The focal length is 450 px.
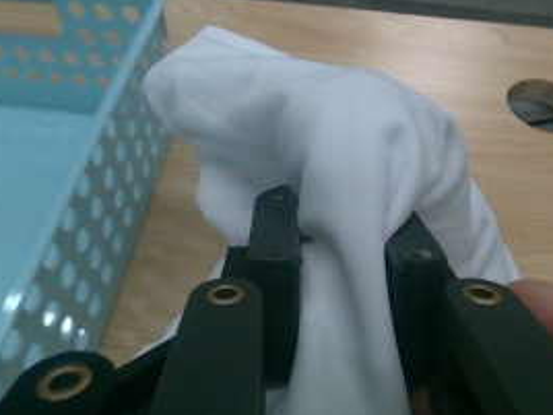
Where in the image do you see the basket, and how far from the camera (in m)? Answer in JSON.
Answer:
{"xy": [9, 153], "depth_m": 0.270}

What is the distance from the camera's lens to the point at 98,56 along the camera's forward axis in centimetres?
25.5

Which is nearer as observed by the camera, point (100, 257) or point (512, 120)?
point (100, 257)

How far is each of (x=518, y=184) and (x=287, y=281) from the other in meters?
0.222

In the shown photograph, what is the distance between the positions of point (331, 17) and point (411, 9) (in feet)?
4.059

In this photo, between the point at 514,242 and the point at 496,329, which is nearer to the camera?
the point at 496,329

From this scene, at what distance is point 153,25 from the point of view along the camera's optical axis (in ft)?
0.666

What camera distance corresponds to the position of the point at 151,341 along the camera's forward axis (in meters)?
0.208

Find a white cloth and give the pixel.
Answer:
[339, 164]

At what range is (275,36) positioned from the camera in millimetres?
326

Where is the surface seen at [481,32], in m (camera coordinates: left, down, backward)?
(-0.152, -0.130, -0.322)

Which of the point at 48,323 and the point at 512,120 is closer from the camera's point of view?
the point at 48,323

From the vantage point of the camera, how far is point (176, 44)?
1.066 feet

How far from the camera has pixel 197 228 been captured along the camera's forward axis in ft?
0.786

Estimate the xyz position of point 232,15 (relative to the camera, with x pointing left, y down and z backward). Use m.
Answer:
(0.034, -0.148, -0.341)

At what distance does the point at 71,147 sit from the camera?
0.271 metres

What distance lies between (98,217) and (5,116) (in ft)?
0.504

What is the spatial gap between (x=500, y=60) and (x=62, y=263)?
0.978ft

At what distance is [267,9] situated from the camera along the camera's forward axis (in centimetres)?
34.3
